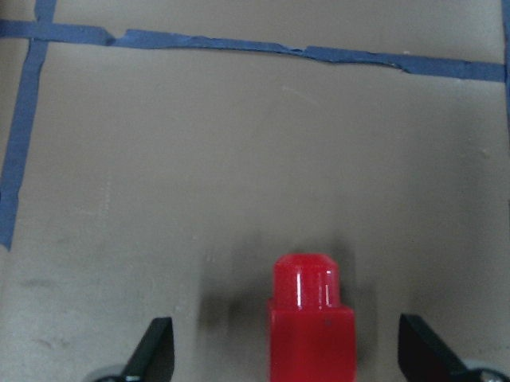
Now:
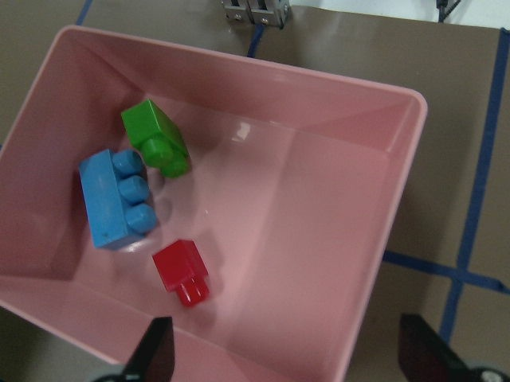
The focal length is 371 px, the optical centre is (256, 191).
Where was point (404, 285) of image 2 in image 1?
out of view
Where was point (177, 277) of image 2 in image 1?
out of view
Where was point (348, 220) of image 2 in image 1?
out of view
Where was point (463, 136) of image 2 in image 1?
out of view
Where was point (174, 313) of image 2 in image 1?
out of view
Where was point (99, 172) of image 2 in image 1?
out of view
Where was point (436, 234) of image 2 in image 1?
out of view
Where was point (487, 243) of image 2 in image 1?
out of view
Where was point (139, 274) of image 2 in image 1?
out of view
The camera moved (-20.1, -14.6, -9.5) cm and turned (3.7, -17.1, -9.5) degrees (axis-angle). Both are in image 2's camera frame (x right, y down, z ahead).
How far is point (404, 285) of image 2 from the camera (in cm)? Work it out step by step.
Same point in image 1: out of view, so can't triangulate
Depth by eye ≈ 31.5 cm
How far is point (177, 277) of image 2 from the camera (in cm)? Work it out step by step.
Same point in image 1: out of view, so can't triangulate
Depth by eye ≈ 32.3 cm
